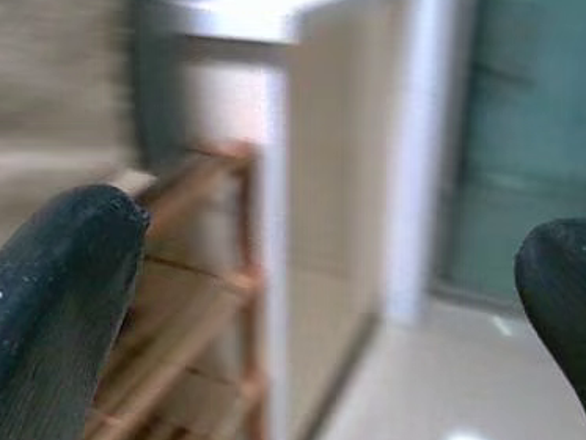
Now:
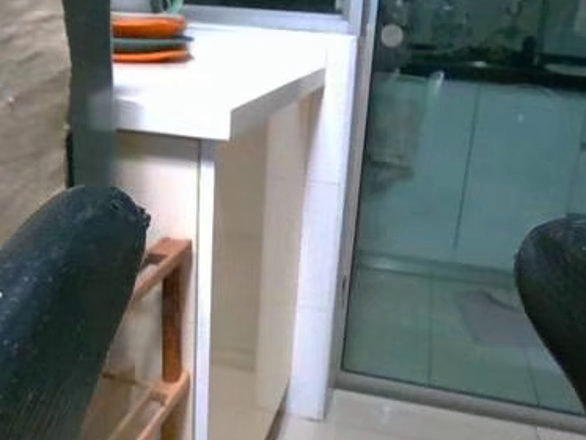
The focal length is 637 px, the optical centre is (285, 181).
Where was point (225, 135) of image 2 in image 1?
[295, 41]
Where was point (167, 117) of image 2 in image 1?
[242, 23]
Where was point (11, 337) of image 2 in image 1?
on the gripper
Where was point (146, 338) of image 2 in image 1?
[222, 233]
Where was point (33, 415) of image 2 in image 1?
on the gripper
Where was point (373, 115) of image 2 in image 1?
[481, 22]
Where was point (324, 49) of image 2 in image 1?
out of view
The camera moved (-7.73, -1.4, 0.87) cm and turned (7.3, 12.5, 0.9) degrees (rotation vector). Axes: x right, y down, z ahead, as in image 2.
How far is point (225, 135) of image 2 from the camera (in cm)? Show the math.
Match in image 1: (295, 41)
Lens distortion: small
Without the rotation = (295, 41) rotated by (-7.3, -12.5, -0.9) degrees = (154, 123)
Shift in x = 154 - 225 = -71 px
Pixels from centre = 154 - 285 = -131 px
Depth = (focal length · move right - pixels from centre · move ahead) / shift = (637 · (-7.73) - (-131) · 0.87) / (-71) = (-4924.01 - (-113.97)) / (-71) = -4810.04 / (-71) = 67.7 cm
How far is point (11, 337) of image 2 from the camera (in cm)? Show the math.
Match in image 1: it moves with the camera, so can't triangulate
Depth by eye ≈ 6.2 cm
